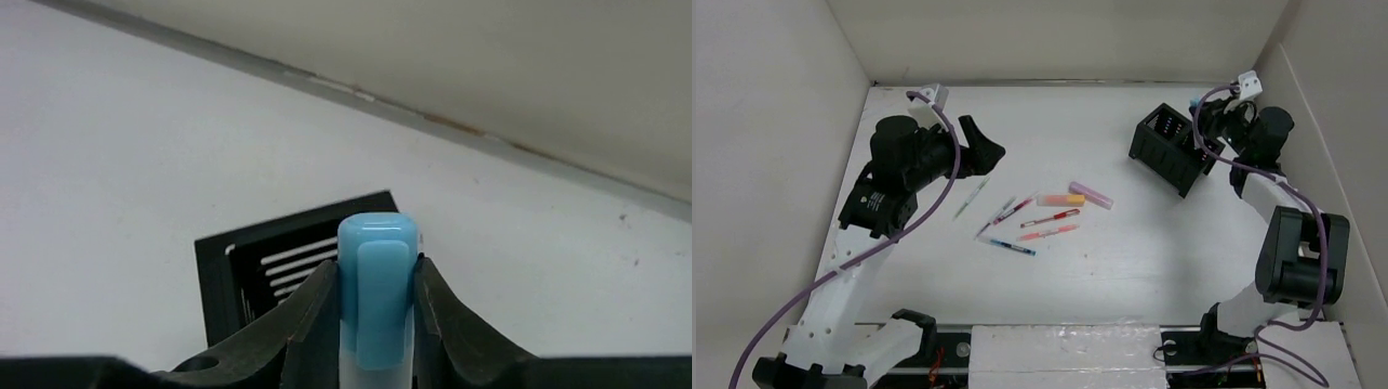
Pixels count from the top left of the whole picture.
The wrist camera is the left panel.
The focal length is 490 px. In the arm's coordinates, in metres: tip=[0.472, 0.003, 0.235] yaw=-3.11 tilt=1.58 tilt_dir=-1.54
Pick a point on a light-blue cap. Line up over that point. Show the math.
Light-blue cap: pixel (379, 303)
Going straight down, the gripper lands at: (379, 270)
Offset right in the picture: about 0.001 m
Offset up in the picture: about -0.012 m
Picture right, in the arm's axes = (cos(yaw), sin(yaw)) = (cos(-3.11), sin(-3.11)) = (-1.000, -0.032)
Picture up, in the arm's axes = (-sin(yaw), cos(yaw)) = (0.032, -1.000)
Move = offset right * picture right + offset up * picture up = 0.001 * (-1.000, -0.032) + (-0.012) * (0.032, -1.000) = (-0.001, 0.012) m
Goal = tip + move = (0.472, 0.003) + (-0.001, 0.012) = (0.471, 0.015) m
Length of the move = sqrt((-0.001)^2 + 0.012^2) = 0.012 m
Lined up before moving (within 0.02 m)? 0.012 < 0.02, so yes
